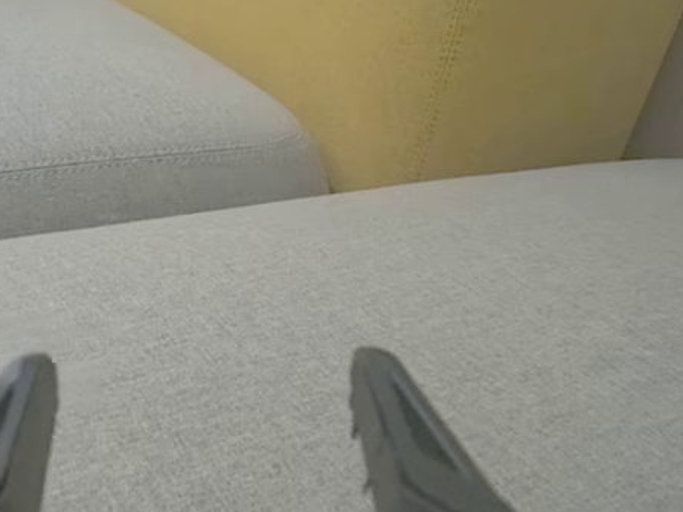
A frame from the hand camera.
1. Please report the distance between the lens and the spot at (371, 153).
1: 39 centimeters
2: 120 centimeters
3: 22 centimeters
4: 69 centimeters
4
2. How far away does the spot at (154, 63) sit from the point where this was shot?
1: 33 centimeters
2: 17 centimeters
3: 66 centimeters
4: 130 centimeters
3
3. Identify whichever of the spot at (461, 171) and the spot at (456, 323) lies farther from the camera.
1: the spot at (461, 171)
2: the spot at (456, 323)
1
4. distance from camera to the spot at (141, 140)?
1: 54 centimeters
2: 80 centimeters
1
5. How much deeper does the spot at (609, 151) sit in the image than the spot at (246, 323)?
1: 52 centimeters
2: 175 centimeters
3: 96 centimeters
1
6. Distance of the spot at (246, 323) relative to the spot at (461, 171)?
1: 44 centimeters
2: 22 centimeters
1
